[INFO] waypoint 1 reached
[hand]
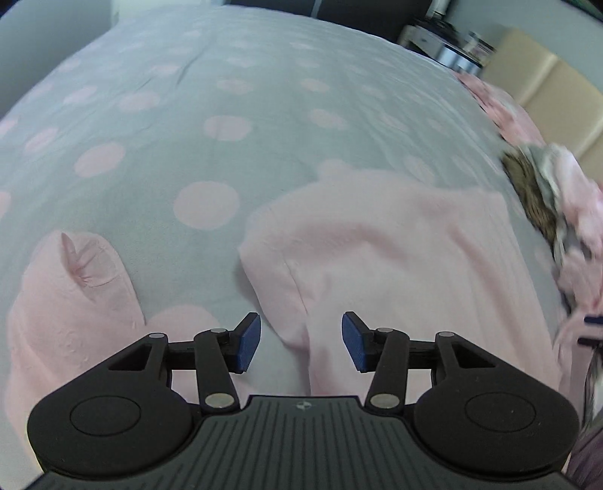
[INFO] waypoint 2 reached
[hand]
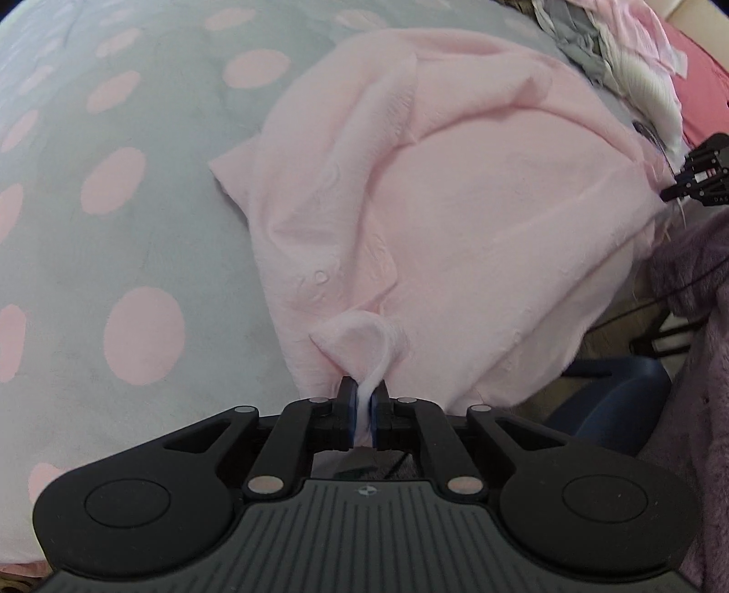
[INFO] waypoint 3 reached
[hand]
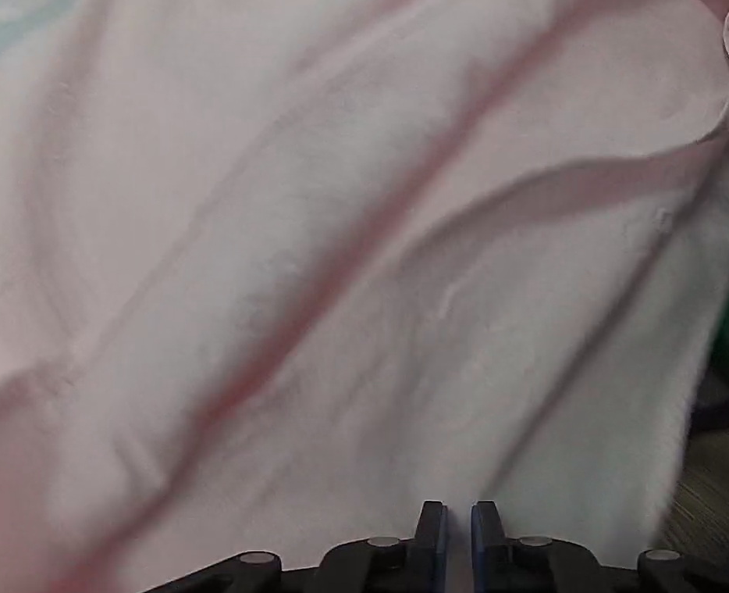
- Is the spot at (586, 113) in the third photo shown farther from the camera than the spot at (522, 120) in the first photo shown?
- no
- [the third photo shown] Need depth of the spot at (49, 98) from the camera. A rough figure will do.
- 20 cm
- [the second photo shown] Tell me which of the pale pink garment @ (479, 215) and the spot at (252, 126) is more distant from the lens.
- the spot at (252, 126)
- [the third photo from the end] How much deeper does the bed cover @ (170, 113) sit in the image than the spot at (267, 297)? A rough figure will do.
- 12 cm
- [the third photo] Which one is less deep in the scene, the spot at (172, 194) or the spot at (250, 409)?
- the spot at (250, 409)
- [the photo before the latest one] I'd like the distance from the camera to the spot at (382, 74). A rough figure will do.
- 20 cm
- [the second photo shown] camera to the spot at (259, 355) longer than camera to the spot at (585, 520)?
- yes
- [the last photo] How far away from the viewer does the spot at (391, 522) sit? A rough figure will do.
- 13 cm
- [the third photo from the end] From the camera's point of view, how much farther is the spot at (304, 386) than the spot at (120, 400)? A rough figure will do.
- 16 cm
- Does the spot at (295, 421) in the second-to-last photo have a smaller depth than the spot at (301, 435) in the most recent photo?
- yes
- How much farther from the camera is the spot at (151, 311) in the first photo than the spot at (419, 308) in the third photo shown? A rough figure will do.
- 7 cm
